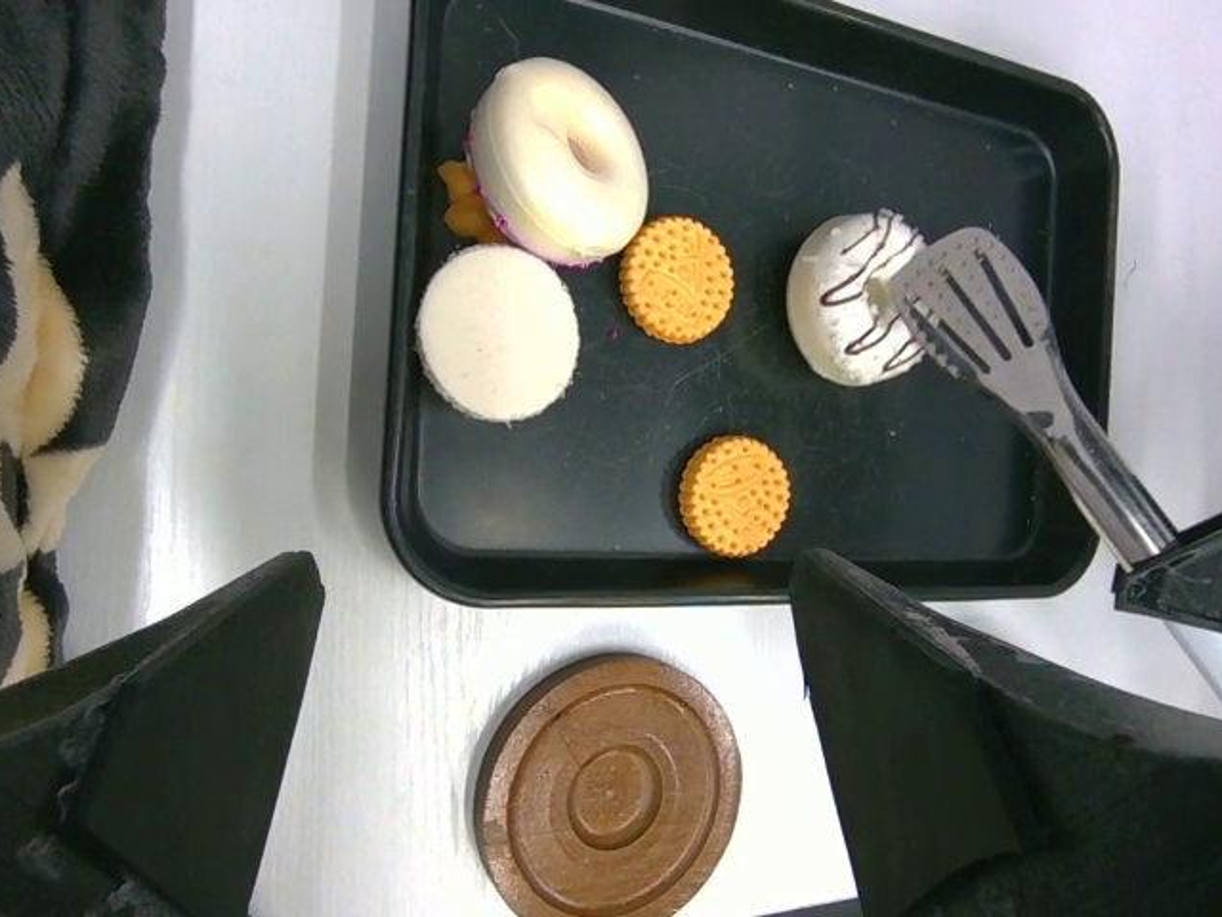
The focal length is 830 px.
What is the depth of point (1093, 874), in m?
0.07
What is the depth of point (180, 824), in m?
0.09
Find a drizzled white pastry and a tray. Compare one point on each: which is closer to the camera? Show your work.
Drizzled white pastry: at (842, 297), depth ~ 32.4 cm
Tray: at (965, 134), depth ~ 38.8 cm
Compare the depths: 32.4 < 38.8
Closer to the camera: drizzled white pastry
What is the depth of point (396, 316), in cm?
26.4
